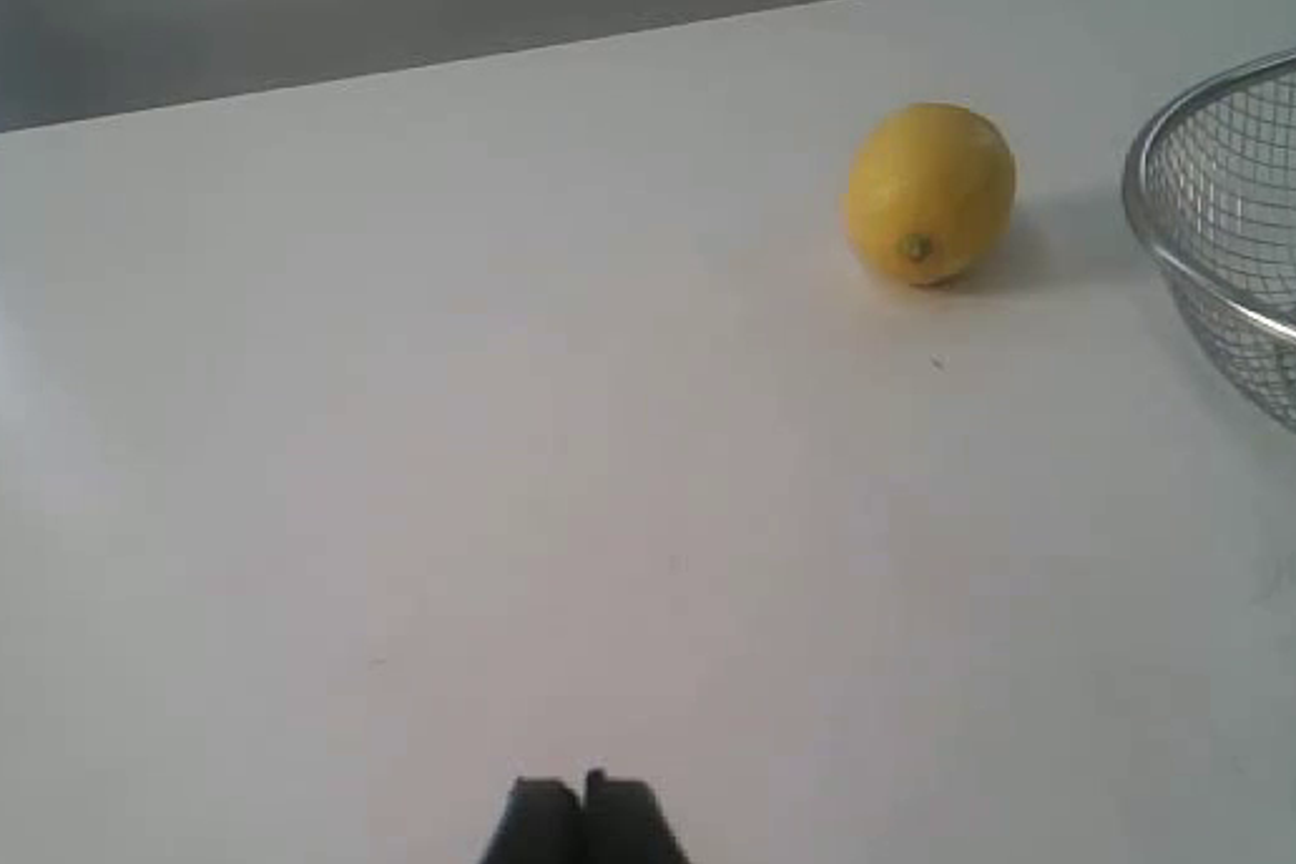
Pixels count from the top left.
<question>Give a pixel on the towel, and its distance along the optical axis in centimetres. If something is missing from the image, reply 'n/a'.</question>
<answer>n/a</answer>
<question>Give the pixel coordinates of the lemon. If something is missing from the image, reply 'n/a'.</question>
<answer>(930,194)</answer>
